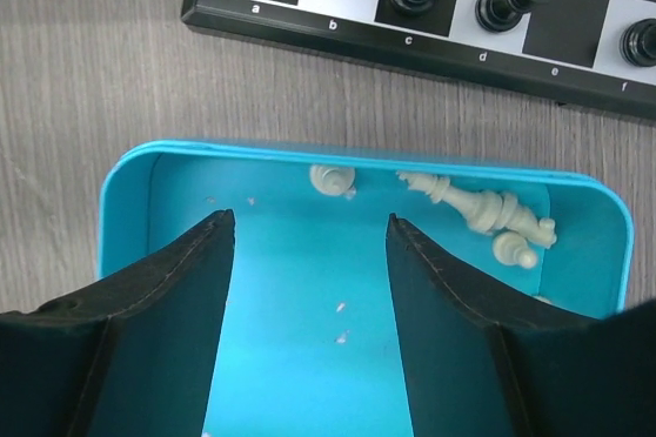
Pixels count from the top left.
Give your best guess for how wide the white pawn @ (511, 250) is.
0.7 inches
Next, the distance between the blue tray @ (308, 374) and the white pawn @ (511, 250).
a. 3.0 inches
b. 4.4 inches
b
